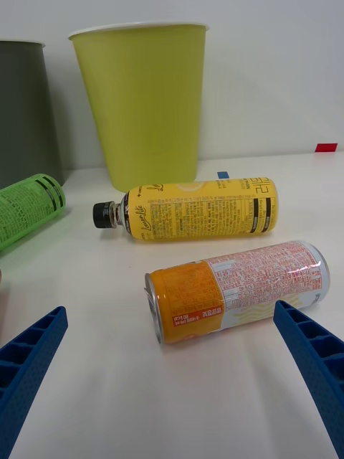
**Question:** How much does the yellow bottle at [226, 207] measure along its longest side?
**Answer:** around 20.5 centimetres

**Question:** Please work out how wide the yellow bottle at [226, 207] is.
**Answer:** around 6.2 centimetres

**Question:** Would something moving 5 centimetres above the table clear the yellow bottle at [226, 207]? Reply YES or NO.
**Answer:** NO

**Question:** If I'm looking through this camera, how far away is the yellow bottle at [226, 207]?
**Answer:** around 30.1 centimetres

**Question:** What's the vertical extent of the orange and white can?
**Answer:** around 5.5 centimetres

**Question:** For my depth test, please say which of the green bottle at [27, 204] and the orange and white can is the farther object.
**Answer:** the green bottle

